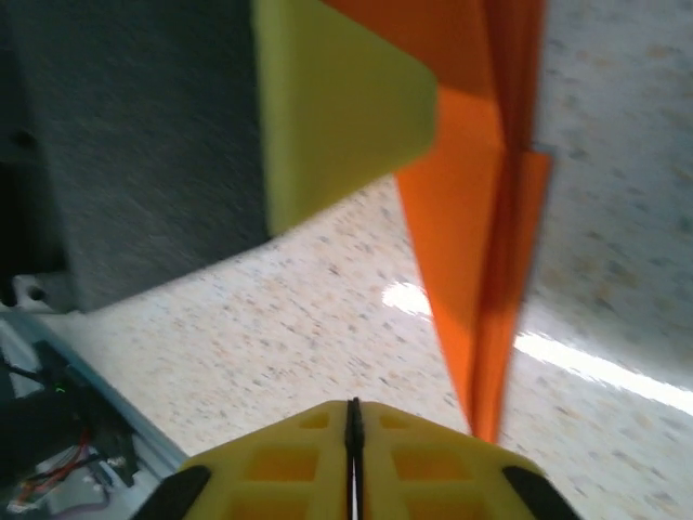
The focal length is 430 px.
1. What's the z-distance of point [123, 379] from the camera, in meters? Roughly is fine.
Approximately 0.33 m.
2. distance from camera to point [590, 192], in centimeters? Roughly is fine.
Approximately 10 cm.
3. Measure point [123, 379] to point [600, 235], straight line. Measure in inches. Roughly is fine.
Approximately 14 in.
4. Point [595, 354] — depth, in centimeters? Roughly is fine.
Approximately 11 cm.
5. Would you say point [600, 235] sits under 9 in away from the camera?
Yes.
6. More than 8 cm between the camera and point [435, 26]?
Yes.
